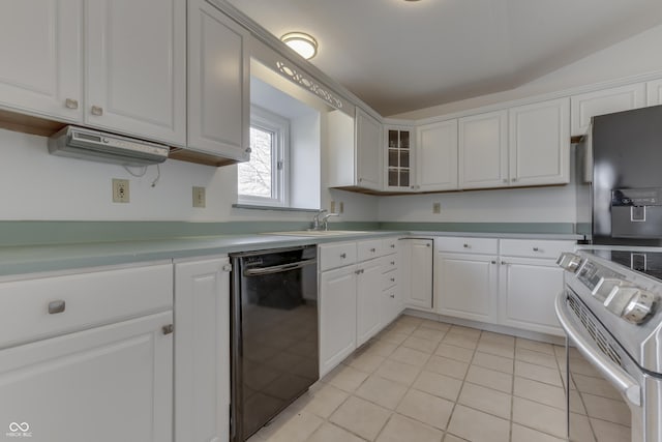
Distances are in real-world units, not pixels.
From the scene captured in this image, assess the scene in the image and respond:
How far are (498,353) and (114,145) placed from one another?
2622 millimetres

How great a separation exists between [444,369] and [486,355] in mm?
433

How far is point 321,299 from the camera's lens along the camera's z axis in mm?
1643

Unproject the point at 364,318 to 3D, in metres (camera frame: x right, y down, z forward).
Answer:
(0.24, 0.69, 2.08)

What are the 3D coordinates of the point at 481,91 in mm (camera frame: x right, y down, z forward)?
(1534, -1318, 2975)

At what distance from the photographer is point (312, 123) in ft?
8.67

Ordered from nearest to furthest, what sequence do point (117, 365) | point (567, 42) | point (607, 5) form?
point (117, 365), point (607, 5), point (567, 42)

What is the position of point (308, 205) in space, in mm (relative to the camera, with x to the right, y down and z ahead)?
(-201, -141, 2645)

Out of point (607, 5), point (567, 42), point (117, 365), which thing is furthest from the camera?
point (567, 42)

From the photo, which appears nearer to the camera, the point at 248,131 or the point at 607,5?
the point at 248,131

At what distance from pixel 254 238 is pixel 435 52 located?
2.04 metres

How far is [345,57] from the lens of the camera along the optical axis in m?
2.37

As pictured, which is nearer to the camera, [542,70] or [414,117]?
[542,70]

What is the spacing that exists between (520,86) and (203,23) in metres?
2.91

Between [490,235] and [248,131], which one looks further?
[490,235]

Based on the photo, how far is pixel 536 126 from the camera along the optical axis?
8.25ft

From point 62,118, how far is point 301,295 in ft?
3.81

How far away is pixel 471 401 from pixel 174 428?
56.7 inches

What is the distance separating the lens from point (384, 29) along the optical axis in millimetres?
2051

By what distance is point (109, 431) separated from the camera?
0.84 metres

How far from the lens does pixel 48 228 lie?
1.15 meters

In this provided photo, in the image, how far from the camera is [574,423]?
0.96 metres

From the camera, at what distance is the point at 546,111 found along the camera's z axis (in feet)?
8.09
